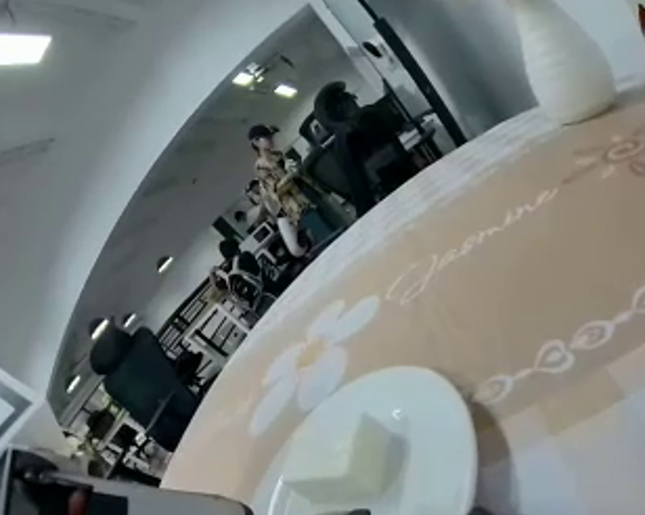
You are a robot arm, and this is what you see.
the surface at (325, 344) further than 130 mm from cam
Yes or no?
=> Yes
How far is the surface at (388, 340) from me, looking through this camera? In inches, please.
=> 8.9
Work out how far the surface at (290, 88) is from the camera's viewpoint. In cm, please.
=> 379.4
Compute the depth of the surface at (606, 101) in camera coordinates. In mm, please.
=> 286
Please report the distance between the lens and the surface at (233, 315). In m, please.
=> 4.138
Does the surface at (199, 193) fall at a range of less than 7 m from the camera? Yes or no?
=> Yes
